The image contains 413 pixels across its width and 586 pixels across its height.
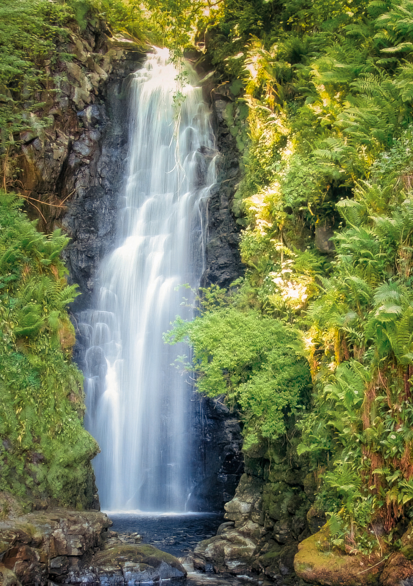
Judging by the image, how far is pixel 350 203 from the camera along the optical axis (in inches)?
376

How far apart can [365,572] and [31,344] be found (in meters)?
8.83

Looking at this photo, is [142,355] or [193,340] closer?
[193,340]

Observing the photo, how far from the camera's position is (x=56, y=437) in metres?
12.2

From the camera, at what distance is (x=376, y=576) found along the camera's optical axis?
7.05 meters

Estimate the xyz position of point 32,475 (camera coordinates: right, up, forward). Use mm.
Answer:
(-3941, -4143, 11414)

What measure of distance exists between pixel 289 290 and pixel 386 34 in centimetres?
609

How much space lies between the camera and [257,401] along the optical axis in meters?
11.5

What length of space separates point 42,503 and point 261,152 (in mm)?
11203

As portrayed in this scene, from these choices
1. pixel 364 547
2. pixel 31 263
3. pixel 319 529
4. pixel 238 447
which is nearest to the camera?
pixel 364 547

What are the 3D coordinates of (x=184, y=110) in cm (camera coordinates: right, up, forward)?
(-99, 822, 2264)

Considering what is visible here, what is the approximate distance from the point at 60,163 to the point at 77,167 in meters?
1.44

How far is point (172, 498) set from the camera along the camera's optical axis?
16.7 m

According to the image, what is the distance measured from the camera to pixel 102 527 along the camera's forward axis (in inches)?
443

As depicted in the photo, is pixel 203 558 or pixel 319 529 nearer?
pixel 319 529

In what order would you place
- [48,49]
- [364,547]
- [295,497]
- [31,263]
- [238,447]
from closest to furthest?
[364,547] < [295,497] < [31,263] < [238,447] < [48,49]

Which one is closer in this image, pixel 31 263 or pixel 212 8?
pixel 31 263

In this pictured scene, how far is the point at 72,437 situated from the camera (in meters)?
12.4

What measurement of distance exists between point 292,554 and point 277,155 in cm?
1041

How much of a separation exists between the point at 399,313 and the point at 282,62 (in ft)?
34.7

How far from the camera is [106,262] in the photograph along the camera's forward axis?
2025cm

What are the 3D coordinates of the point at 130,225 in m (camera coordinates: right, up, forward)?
(-3.17, 2.80, 20.86)

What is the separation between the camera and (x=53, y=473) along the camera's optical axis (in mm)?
11742
